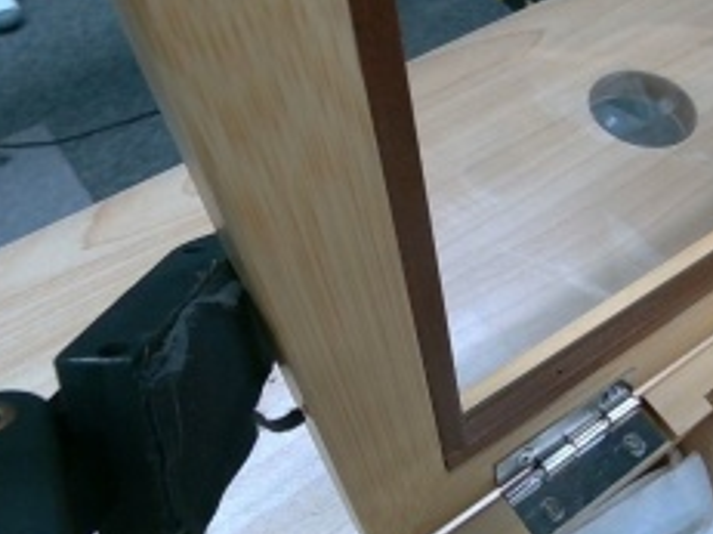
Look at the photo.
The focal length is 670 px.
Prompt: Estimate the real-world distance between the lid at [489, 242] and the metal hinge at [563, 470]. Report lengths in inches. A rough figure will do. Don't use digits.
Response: five inches

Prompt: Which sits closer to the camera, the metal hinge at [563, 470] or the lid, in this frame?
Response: the metal hinge

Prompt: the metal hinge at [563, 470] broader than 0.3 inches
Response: yep

